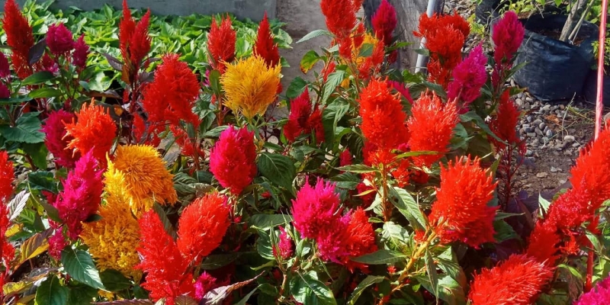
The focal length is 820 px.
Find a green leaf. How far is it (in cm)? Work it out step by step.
Location: (380, 257)
Edges: (351, 259), (404, 255)
Size in pixels = √((404 − 351)² + (259 − 255)²) = 53 px
Actual size ≈ 6.7 cm
Distance = focal length × actual size ÷ size in pixels = 820 × 6.7 ÷ 53 = 103.7 cm
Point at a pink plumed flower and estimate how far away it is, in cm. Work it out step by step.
Location: (80, 194)
Edges: (68, 236), (91, 152)
Size in pixels = √((91 − 68)² + (236 − 152)²) = 87 px
Actual size ≈ 10.4 cm
Distance = focal length × actual size ÷ size in pixels = 820 × 10.4 ÷ 87 = 98.0 cm
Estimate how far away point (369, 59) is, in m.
1.452
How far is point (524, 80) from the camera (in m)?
3.032
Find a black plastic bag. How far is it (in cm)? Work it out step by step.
Location: (554, 59)
Edges: (545, 100), (563, 15)
Size in pixels = √((563 − 545)² + (100 − 15)²) = 87 px
Actual size ≈ 30.9 cm
Distance = focal length × actual size ÷ size in pixels = 820 × 30.9 ÷ 87 = 291.2 cm
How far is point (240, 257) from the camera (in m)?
1.185
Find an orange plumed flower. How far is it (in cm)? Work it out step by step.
Location: (464, 203)
Edges: (463, 242), (465, 157)
Size in pixels = √((465 − 463)² + (242 − 157)²) = 85 px
Actual size ≈ 9.4 cm
Distance = focal length × actual size ÷ size in pixels = 820 × 9.4 ÷ 85 = 90.7 cm
